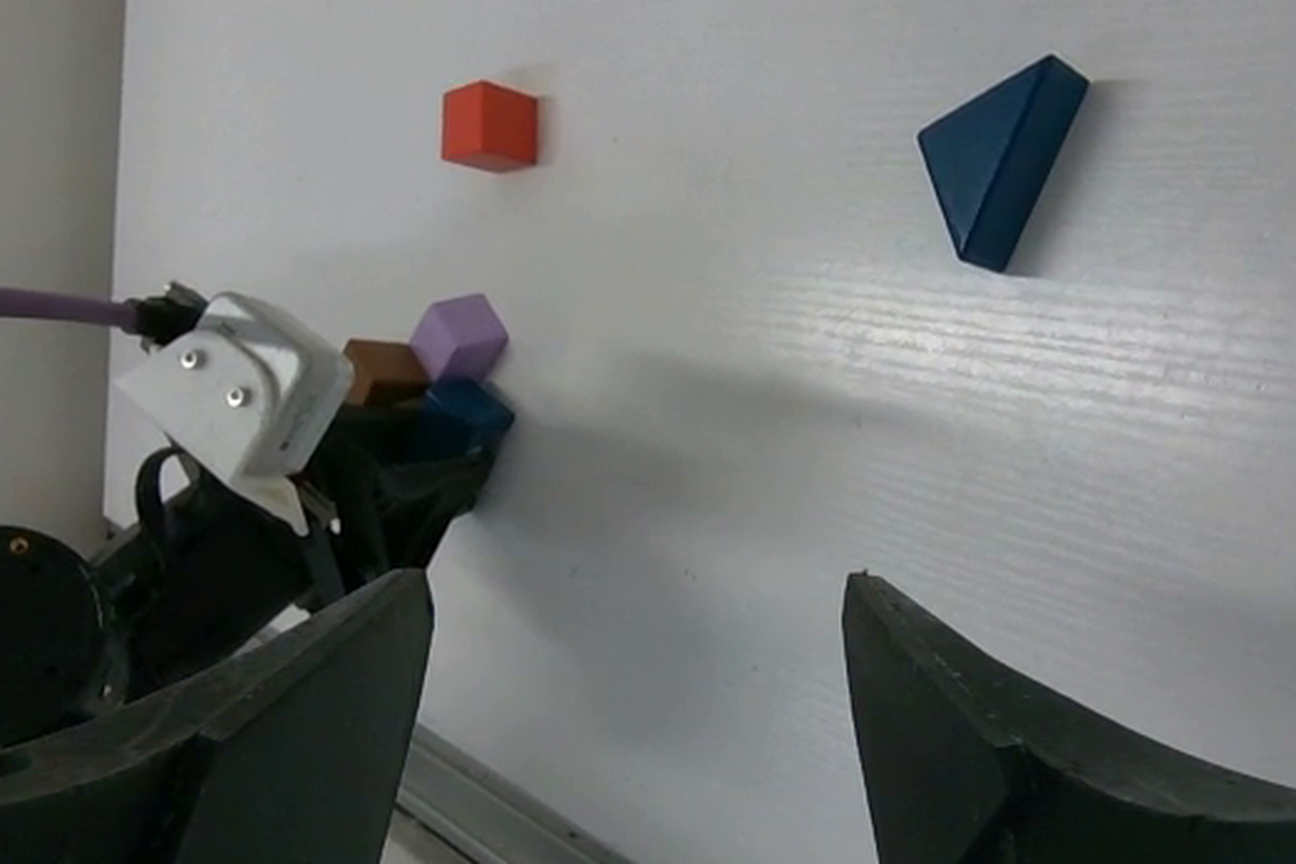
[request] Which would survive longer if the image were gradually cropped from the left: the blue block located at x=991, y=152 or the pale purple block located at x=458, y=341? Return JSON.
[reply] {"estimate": "the blue block"}
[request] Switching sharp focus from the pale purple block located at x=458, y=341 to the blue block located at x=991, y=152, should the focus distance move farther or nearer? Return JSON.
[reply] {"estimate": "nearer"}
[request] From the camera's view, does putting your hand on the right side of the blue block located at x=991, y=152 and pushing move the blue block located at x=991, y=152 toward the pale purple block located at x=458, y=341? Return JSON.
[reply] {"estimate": "yes"}
